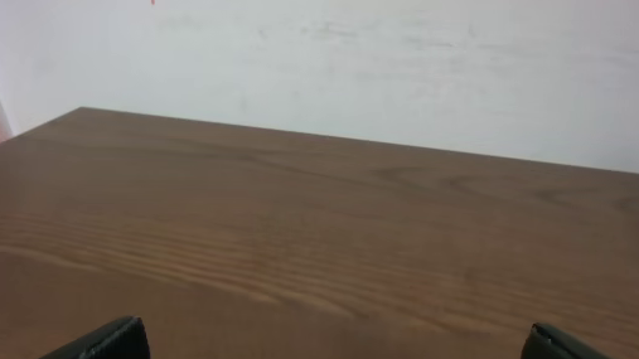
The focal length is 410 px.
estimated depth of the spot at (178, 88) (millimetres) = 730
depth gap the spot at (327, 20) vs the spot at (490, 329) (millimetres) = 311
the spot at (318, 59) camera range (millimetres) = 647
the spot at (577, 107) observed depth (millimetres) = 578
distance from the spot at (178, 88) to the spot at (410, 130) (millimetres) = 407
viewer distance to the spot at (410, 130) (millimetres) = 656
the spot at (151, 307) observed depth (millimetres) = 323
